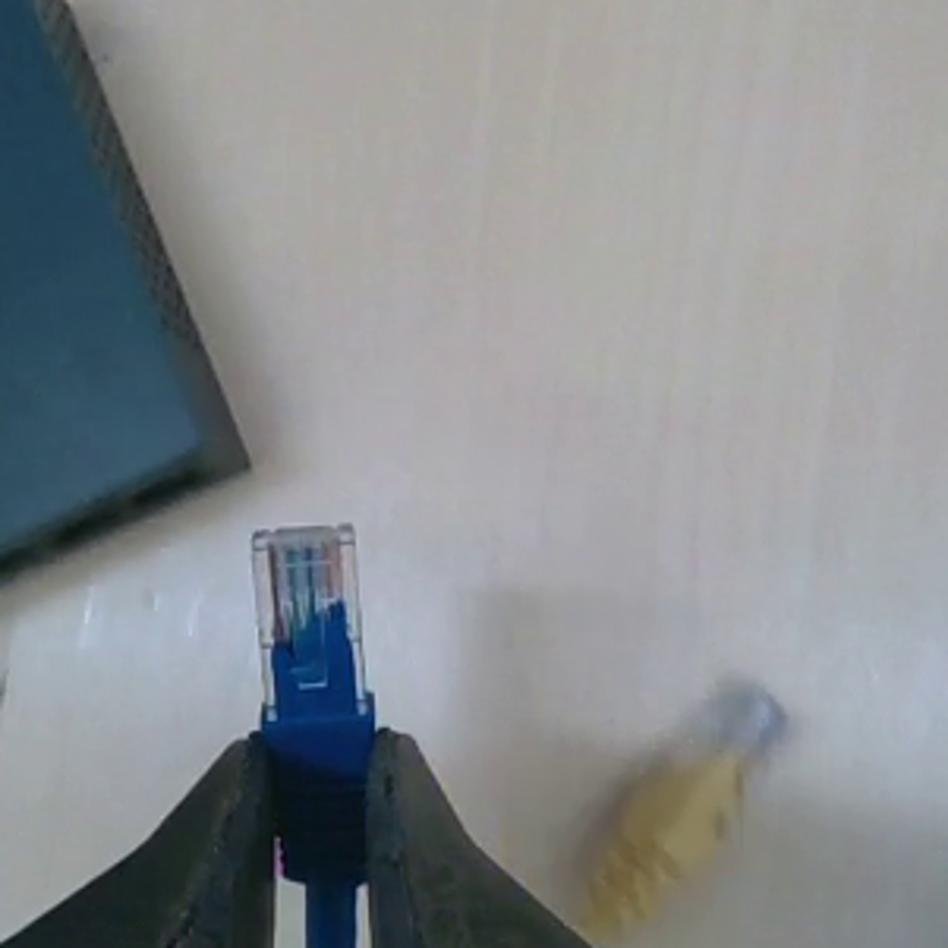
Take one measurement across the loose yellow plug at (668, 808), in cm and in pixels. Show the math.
Physical size ≈ 1.8 cm
Opposite edges: (629, 782), (720, 843)
Apparent size = sqrt((720 - 629)^2 + (843 - 782)^2) = 110 px
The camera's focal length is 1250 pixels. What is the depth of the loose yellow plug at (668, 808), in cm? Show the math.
Distance = focal length * physical size / apparent size = 1250 * 1.8 / 110 = 20.5 cm
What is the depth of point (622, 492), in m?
0.211
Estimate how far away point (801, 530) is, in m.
0.204
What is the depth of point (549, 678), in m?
0.211
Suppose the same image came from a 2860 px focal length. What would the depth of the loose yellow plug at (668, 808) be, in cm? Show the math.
Distance = focal length * physical size / apparent size = 2860 * 1.8 / 110 = 46.8 cm
